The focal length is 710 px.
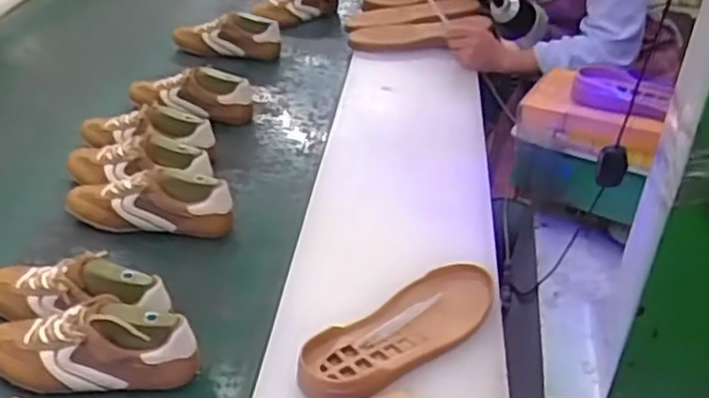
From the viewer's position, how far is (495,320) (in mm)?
772

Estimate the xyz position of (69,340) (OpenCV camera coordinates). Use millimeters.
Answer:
(-297, 148, 724)

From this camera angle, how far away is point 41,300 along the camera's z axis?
31.37 inches

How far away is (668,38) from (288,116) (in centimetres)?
78.9

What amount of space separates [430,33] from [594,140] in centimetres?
58.6

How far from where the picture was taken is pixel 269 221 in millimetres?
1033

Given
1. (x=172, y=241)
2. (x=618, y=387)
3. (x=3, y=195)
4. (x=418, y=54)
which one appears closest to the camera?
(x=618, y=387)

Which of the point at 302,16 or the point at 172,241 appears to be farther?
the point at 302,16

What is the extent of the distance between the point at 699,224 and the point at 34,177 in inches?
39.68

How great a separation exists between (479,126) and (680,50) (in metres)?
0.50

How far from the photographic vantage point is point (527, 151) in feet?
3.42

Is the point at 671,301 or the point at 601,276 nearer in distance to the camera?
the point at 671,301

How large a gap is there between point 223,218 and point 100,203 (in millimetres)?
174

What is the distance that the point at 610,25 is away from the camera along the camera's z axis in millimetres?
1301

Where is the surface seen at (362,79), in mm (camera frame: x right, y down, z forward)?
(14, -215, 1298)

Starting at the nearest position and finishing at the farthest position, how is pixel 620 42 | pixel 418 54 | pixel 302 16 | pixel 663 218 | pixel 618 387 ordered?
pixel 663 218, pixel 618 387, pixel 620 42, pixel 418 54, pixel 302 16

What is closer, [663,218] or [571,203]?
[663,218]

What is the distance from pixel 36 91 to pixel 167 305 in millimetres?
872

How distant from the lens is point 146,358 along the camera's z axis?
73.2cm

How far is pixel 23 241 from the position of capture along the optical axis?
982mm

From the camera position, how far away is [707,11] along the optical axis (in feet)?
2.12

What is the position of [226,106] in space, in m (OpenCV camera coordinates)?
(-0.233, -0.168, 1.292)

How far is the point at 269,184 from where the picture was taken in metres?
1.11
